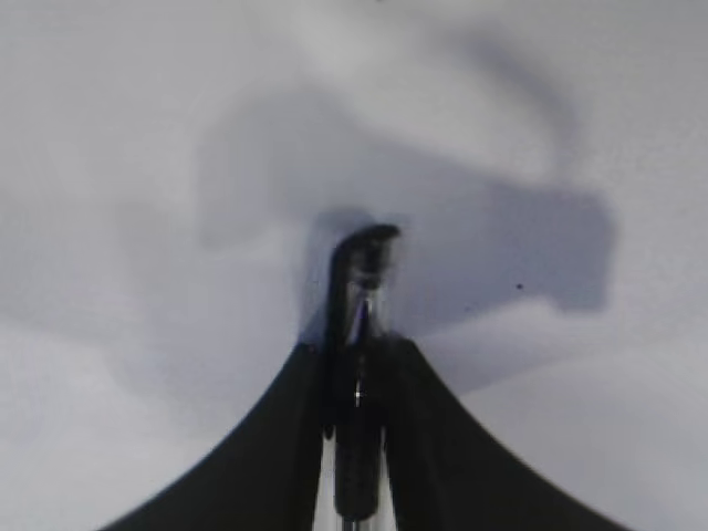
Input: Where in the image do you see a pen, and how far from the camera (in meters)?
Output: (x=361, y=272), 0.110 m
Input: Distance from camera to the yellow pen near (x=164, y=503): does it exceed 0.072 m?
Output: I can't spot any yellow pen.
Input: How far would I have to move to get from the point at (x=241, y=332) to the point at (x=544, y=454) in a straight line (meters)?
Output: ~0.076 m
